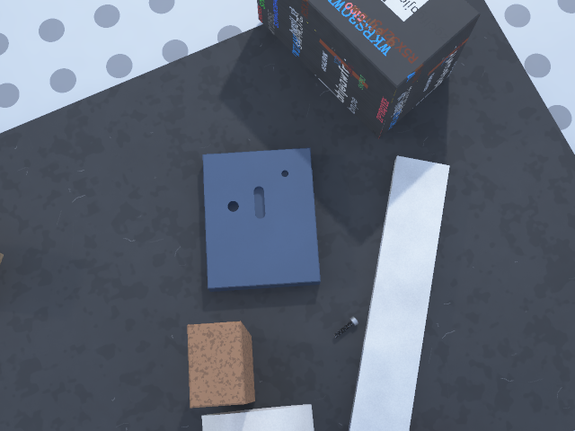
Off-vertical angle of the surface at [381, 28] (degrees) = 90
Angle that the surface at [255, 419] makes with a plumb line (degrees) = 90
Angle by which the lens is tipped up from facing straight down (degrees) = 14
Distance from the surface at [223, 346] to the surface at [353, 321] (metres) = 0.12
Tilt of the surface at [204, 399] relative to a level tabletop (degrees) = 0
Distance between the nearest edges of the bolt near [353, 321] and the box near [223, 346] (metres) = 0.05
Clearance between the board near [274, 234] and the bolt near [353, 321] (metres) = 0.03
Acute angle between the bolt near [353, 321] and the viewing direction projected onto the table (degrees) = 52
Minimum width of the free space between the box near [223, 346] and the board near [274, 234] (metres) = 0.03
